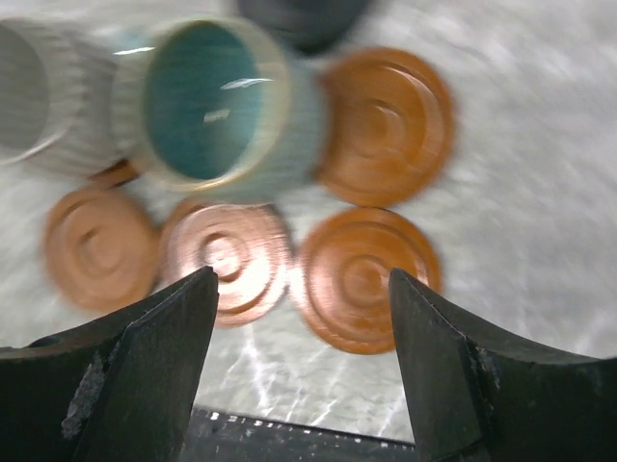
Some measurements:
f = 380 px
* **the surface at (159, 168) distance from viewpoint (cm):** 20.5
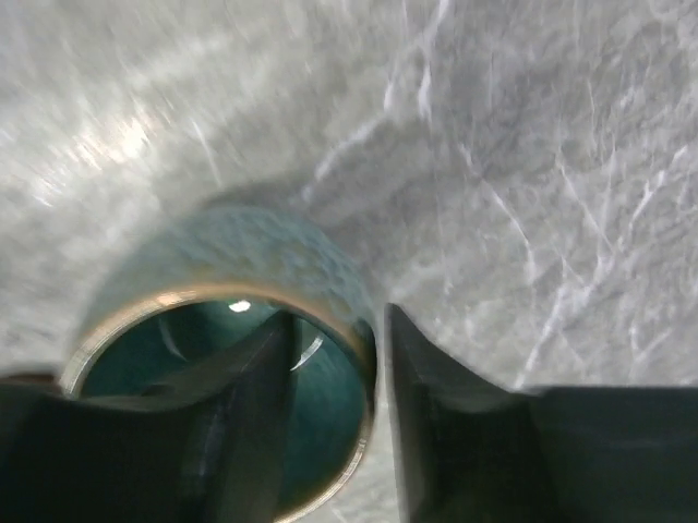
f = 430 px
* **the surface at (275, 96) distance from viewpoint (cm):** 17.6
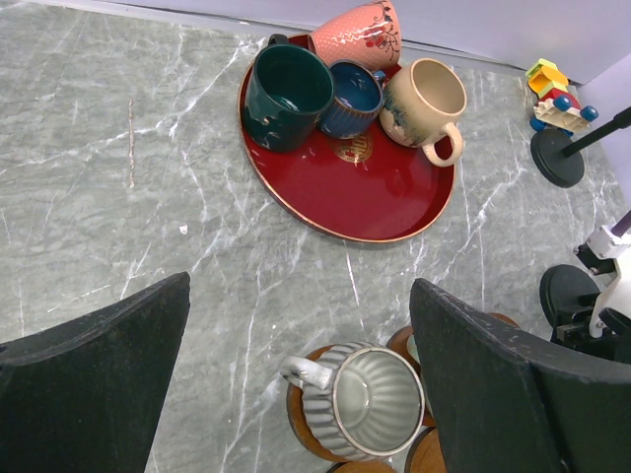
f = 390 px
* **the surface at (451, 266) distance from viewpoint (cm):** 50.3
